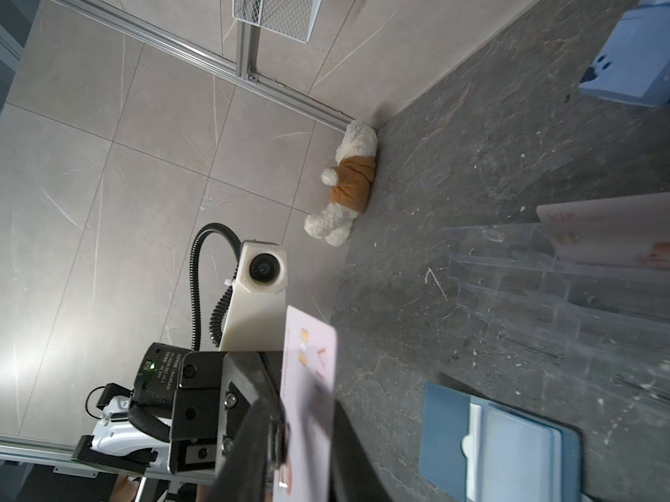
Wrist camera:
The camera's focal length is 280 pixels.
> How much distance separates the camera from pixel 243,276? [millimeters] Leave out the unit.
186
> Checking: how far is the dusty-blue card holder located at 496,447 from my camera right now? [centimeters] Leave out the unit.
30.6
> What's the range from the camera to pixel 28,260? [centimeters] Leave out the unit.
59.7
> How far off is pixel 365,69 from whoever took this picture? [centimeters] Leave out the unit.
67.0
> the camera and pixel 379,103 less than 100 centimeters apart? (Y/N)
Y
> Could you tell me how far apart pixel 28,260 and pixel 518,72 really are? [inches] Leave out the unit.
41.3
